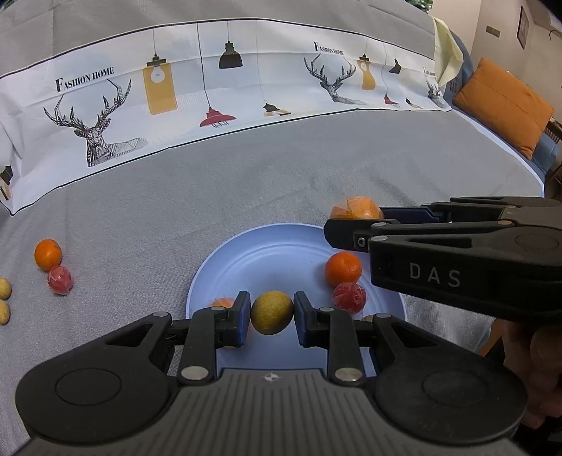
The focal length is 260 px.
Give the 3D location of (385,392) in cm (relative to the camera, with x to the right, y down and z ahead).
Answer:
(2.7, 3.9, 5.1)

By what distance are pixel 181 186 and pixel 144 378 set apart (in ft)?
1.117

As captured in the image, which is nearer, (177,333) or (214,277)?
(177,333)

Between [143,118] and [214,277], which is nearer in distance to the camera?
[214,277]

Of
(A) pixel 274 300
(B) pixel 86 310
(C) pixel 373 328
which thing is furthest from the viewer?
(B) pixel 86 310

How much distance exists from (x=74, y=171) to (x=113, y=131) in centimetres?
11.6

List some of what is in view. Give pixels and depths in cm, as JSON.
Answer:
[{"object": "yellow-green fruit", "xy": [272, 312], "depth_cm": 13.0}, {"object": "blue plate", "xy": [224, 270], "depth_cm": 25.8}]

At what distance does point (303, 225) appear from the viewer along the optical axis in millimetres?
292

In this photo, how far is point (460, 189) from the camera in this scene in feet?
1.412

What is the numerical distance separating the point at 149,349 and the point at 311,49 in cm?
74.7

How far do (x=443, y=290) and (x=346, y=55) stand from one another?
0.803 meters

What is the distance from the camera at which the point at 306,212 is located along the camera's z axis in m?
0.343

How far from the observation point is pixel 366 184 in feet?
1.307

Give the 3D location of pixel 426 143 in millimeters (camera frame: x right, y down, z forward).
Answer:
(393, -235, 562)

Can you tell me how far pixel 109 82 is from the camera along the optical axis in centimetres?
38.9

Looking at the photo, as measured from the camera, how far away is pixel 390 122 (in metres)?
0.621

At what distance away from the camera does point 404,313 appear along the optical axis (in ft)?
0.732

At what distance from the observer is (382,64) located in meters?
0.703
